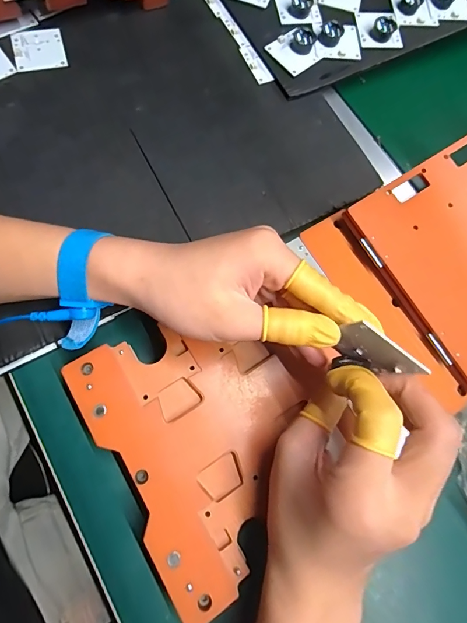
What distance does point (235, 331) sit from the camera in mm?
210

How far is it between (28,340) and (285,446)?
0.189 m

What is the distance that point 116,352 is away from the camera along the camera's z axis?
267mm

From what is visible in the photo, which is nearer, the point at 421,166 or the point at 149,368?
the point at 149,368

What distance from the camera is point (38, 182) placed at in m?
0.300

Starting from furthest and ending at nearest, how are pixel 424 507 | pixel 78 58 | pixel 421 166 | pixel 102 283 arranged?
1. pixel 78 58
2. pixel 421 166
3. pixel 102 283
4. pixel 424 507

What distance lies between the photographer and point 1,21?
1.036 ft

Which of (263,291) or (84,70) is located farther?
(84,70)

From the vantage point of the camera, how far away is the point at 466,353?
0.288 m

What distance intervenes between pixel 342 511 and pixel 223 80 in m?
0.358

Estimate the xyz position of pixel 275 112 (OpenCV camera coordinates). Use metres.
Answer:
(0.040, -0.193, 0.354)

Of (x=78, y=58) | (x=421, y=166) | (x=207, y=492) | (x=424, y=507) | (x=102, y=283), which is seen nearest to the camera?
(x=424, y=507)

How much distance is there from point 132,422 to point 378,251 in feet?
0.699

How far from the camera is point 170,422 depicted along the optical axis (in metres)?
0.264

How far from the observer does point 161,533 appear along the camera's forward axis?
0.248 meters

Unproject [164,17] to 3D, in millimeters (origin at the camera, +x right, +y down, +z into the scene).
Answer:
(-70, -299, 356)

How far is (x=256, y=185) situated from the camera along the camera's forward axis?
33.3 centimetres

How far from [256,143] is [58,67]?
19.7cm

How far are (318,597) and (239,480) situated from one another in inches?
2.84

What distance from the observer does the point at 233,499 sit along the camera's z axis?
0.858ft

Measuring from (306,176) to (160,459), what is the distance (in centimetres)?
25.8

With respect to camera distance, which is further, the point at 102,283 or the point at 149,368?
the point at 149,368

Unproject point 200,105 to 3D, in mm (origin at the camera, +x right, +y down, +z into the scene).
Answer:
(-32, -195, 344)
